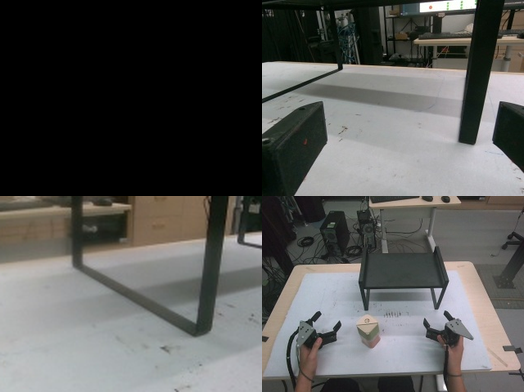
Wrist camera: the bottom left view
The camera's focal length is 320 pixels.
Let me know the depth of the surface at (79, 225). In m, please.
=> 0.376 meters
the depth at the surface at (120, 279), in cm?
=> 35.0 centimeters
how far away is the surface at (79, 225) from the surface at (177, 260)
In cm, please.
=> 14.0 centimeters
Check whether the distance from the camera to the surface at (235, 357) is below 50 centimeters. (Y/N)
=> Y
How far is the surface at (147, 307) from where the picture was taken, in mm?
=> 279 millimeters
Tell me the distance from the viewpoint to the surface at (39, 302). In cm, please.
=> 28.1 centimeters
